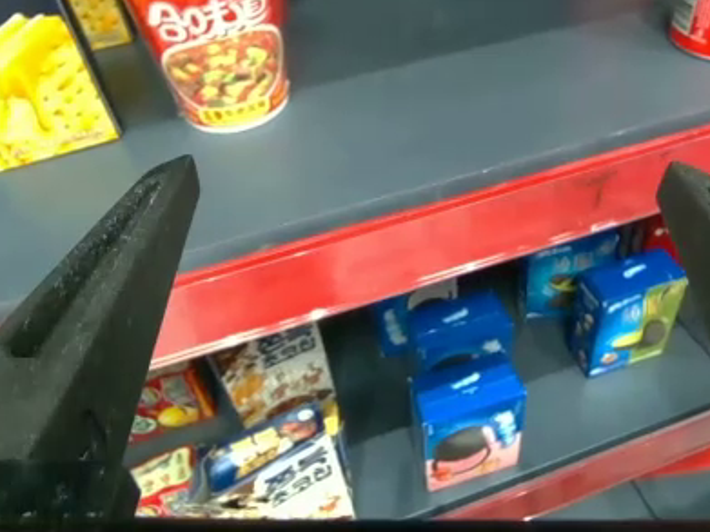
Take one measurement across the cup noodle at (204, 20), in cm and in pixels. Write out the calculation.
Physical size ≈ 7.5 cm
Opposite edges: (140, 27), (283, 12)
Size in the image = sqrt((283 - 140)^2 + (27 - 12)^2) = 144 px
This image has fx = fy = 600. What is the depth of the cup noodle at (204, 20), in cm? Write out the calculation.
Depth = focal length * physical size / size in the image = 600 * 7.5 / 144 = 31.2 cm
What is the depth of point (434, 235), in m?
0.30
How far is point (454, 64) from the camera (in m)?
0.39
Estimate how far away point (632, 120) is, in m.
0.34
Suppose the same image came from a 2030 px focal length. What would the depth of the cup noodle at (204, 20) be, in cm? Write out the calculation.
Depth = focal length * physical size / size in the image = 2030 * 7.5 / 144 = 105.7 cm
